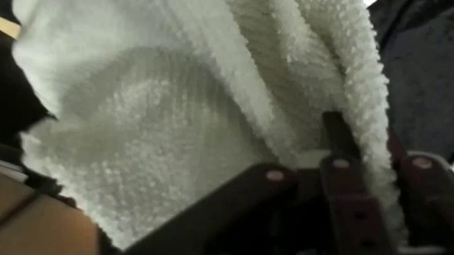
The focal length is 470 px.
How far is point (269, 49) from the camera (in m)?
0.173
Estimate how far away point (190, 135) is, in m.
0.161
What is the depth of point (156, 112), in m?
0.164
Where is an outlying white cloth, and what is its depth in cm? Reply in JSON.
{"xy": [195, 43], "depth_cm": 16.5}
